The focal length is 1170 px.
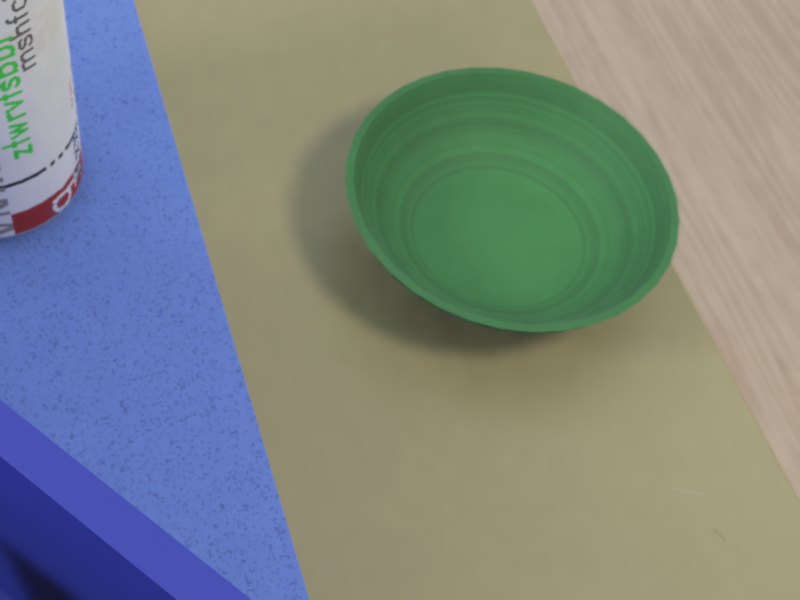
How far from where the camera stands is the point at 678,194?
1.318 metres

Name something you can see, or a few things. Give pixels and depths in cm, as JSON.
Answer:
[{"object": "bowl", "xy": [512, 200], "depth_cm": 45.9}]

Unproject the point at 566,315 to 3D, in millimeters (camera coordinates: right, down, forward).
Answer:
(60, 6, 419)

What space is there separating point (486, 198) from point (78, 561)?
0.796 ft

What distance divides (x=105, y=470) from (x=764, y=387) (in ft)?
3.062

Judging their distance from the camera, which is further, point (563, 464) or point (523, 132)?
point (523, 132)

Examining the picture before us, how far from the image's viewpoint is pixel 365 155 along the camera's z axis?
43.2cm

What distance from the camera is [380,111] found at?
1.438ft

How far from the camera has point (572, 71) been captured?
4.618 ft

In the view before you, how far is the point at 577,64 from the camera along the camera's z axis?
55.74 inches

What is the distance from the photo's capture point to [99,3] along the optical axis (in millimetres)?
494

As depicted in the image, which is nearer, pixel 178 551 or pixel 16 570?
pixel 178 551

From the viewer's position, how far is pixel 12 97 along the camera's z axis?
14.40 inches

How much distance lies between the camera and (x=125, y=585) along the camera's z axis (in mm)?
252

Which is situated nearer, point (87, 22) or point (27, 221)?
point (27, 221)

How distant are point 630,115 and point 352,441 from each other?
1.059 metres

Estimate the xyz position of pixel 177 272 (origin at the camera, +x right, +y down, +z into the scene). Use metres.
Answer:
(-0.080, -0.010, 0.423)

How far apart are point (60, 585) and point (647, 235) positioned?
247 mm
